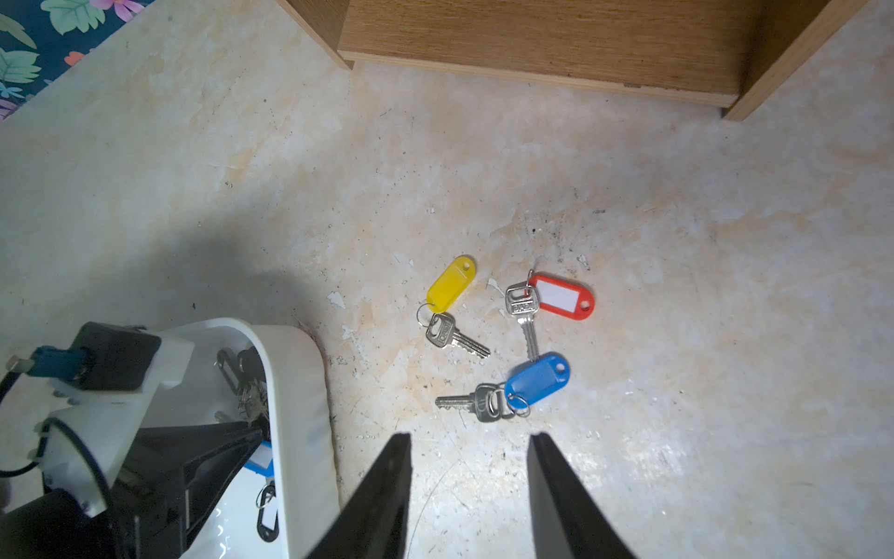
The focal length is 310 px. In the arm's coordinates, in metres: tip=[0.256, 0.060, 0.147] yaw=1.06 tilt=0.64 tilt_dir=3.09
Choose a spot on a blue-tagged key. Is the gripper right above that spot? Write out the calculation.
Blue-tagged key: at (537, 379)
Where the gripper would land: (517, 370)
Error right in the picture ≈ 0.013 m
Error up in the picture ≈ -0.005 m
Picture right, in the arm's axes = (cos(yaw), sin(yaw)) = (cos(1.06), sin(1.06)) = (0.489, 0.872)
Picture up, in the arm's axes = (-sin(yaw), cos(yaw)) = (-0.872, 0.489)
Move = error right * picture right + error up * picture up = 0.013 * (0.489, 0.872) + (-0.005) * (-0.872, 0.489) = (0.011, 0.009) m
Goal = tip + move = (0.256, 0.060) + (0.011, 0.009) = (0.267, 0.069) m
Length of the move = sqrt(0.011^2 + 0.009^2) = 0.014 m
Lined up (within 0.02 m)? 0.014 < 0.02, so yes
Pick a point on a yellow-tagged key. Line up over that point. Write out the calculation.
Yellow-tagged key: at (451, 283)
Where the gripper would land: (517, 370)
Error right in the picture ≈ -0.050 m
Error up in the picture ≈ 0.059 m
Picture right, in the arm's axes = (cos(yaw), sin(yaw)) = (cos(1.06), sin(1.06)) = (0.489, 0.872)
Picture up, in the arm's axes = (-sin(yaw), cos(yaw)) = (-0.872, 0.489)
Move = error right * picture right + error up * picture up = -0.050 * (0.489, 0.872) + 0.059 * (-0.872, 0.489) = (-0.076, -0.015) m
Goal = tip + move = (0.256, 0.060) + (-0.076, -0.015) = (0.180, 0.045) m
Length of the move = sqrt((-0.076)^2 + (-0.015)^2) = 0.077 m
Lined up already (within 0.02 m)? 0.077 >= 0.02, so no
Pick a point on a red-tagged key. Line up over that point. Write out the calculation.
Red-tagged key: at (560, 297)
Where the gripper would land: (517, 370)
Error right in the picture ≈ 0.030 m
Error up in the picture ≈ 0.049 m
Picture right, in the arm's axes = (cos(yaw), sin(yaw)) = (cos(1.06), sin(1.06)) = (0.489, 0.872)
Picture up, in the arm's axes = (-sin(yaw), cos(yaw)) = (-0.872, 0.489)
Move = error right * picture right + error up * picture up = 0.030 * (0.489, 0.872) + 0.049 * (-0.872, 0.489) = (-0.028, 0.050) m
Goal = tip + move = (0.256, 0.060) + (-0.028, 0.050) = (0.228, 0.110) m
Length of the move = sqrt((-0.028)^2 + 0.050^2) = 0.057 m
Lined up already (within 0.02 m)? 0.057 >= 0.02, so no
